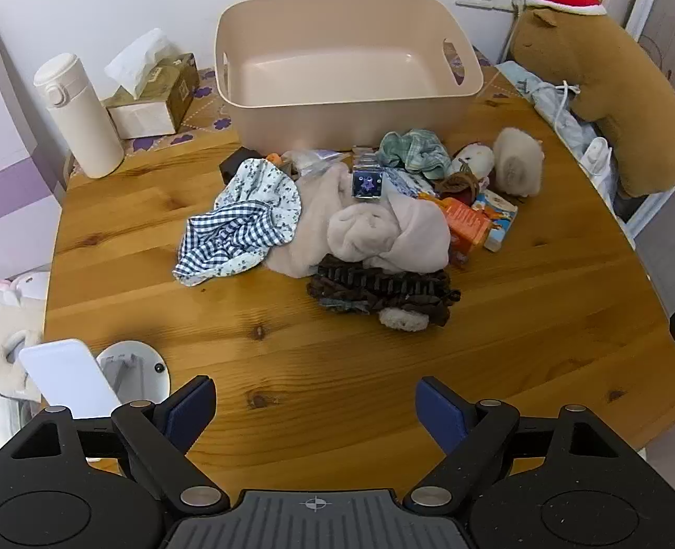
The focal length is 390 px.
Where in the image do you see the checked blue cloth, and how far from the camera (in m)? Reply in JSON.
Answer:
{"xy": [233, 231], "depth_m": 0.369}

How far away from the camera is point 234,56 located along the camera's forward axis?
0.481m

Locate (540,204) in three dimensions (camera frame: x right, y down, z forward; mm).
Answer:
(262, -92, 451)

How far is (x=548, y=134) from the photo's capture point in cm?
53.0

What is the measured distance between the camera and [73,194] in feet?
1.529

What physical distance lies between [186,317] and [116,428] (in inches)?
12.17

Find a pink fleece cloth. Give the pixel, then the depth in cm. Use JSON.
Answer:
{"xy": [380, 234], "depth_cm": 32.6}

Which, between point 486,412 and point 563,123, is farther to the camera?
point 563,123

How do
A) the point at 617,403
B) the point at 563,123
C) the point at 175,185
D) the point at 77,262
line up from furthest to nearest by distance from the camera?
1. the point at 563,123
2. the point at 175,185
3. the point at 77,262
4. the point at 617,403

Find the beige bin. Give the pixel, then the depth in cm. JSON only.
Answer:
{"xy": [344, 51], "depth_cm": 52.1}

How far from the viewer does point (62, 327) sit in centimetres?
36.4

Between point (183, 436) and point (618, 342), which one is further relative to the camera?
point (618, 342)

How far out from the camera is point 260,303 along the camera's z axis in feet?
1.248

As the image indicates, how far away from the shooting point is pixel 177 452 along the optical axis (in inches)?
2.81

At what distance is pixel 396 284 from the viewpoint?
34.1cm

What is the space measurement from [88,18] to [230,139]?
37.7cm

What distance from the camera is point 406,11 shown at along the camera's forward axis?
45.6 centimetres

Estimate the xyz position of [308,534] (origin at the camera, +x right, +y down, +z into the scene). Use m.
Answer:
(-0.004, 0.040, 0.051)

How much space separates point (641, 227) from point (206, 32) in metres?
0.937

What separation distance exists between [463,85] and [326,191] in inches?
10.73

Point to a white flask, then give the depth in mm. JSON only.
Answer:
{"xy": [77, 113], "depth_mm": 388}

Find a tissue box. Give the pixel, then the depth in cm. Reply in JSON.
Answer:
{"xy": [156, 92], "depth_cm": 47.3}
